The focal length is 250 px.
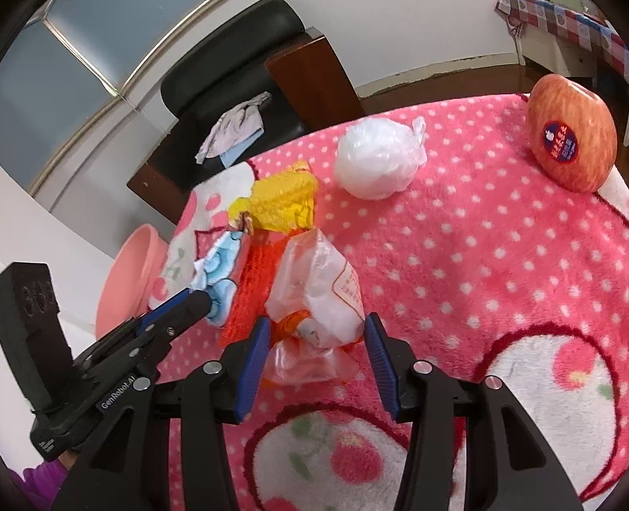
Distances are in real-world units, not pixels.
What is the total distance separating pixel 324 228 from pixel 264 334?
0.348ft

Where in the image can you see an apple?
(572, 135)

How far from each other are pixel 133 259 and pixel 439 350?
20.13 inches

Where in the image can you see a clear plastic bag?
(320, 297)

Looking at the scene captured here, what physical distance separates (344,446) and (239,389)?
0.271 feet

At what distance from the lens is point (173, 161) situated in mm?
839

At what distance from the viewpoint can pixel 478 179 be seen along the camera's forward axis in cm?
14.4

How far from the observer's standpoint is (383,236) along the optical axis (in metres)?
0.164

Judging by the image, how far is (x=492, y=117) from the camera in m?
0.151

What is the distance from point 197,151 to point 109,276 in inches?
31.21

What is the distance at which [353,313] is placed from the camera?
0.378 feet

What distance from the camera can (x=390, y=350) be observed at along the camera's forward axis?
0.088m

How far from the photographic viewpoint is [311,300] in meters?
0.113

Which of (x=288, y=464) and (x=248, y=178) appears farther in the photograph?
(x=248, y=178)

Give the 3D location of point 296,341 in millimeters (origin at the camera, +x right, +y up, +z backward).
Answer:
(-9, -42, -116)

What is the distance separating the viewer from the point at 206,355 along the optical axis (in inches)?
7.46

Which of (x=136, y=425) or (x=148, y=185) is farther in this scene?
(x=148, y=185)

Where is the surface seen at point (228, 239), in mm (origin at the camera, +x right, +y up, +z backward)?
(-66, 12, -185)

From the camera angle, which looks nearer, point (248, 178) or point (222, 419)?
point (222, 419)
